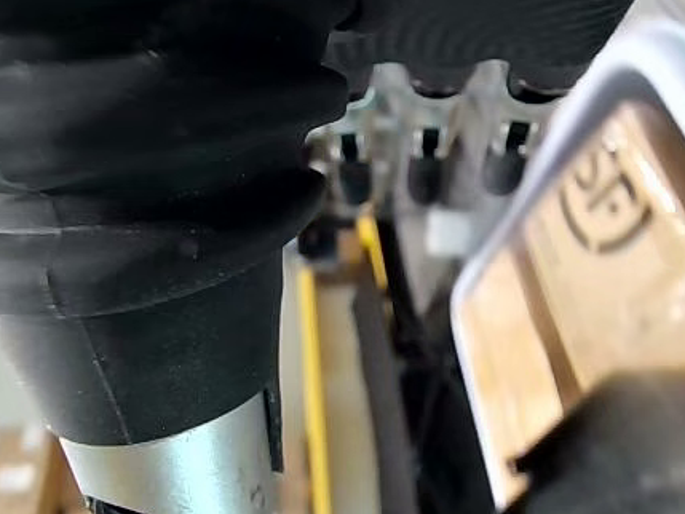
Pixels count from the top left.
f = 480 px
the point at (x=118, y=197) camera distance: 6.2 centimetres
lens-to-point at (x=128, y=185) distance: 6.2 centimetres
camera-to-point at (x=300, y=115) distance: 6.8 centimetres
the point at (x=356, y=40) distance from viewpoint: 8.4 centimetres
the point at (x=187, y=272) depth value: 6.5 centimetres
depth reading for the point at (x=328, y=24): 6.4 centimetres
